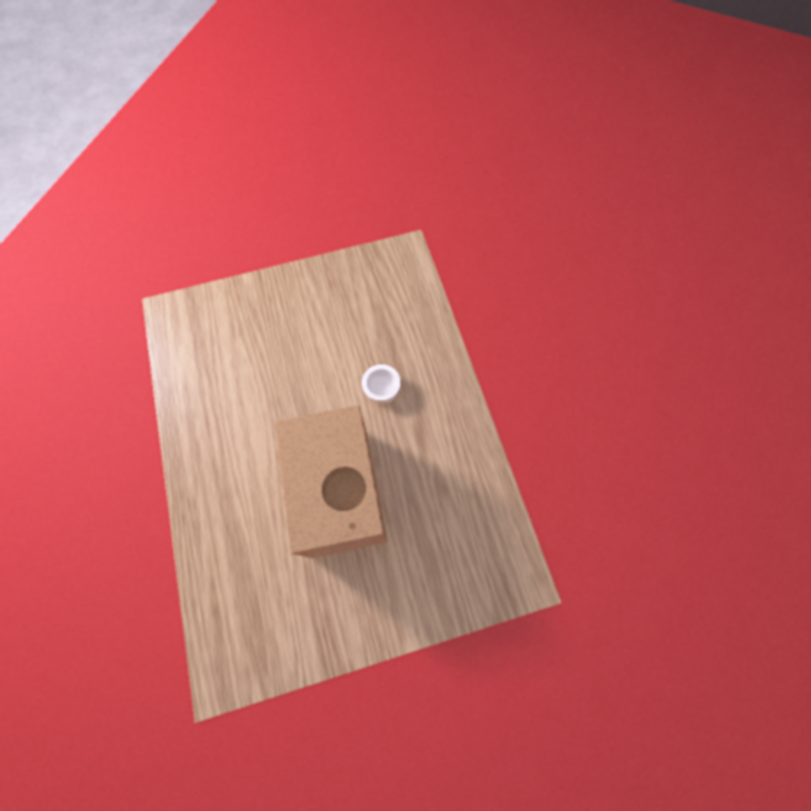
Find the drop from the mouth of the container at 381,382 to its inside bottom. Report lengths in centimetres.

~1.2 centimetres.

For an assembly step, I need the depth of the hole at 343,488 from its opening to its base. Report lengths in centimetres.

~1.6 centimetres.

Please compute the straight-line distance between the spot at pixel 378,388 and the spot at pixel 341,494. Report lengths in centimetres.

~11.6 centimetres.

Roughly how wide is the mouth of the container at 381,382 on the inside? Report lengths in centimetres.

~2.6 centimetres.

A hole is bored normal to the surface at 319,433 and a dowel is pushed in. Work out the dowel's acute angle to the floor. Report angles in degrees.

~90 deg.

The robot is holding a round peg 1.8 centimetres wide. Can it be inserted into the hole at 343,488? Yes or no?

Yes.

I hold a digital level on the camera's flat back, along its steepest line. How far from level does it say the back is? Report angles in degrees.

~20 deg.

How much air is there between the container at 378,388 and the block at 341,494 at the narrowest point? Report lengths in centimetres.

~2.7 centimetres.

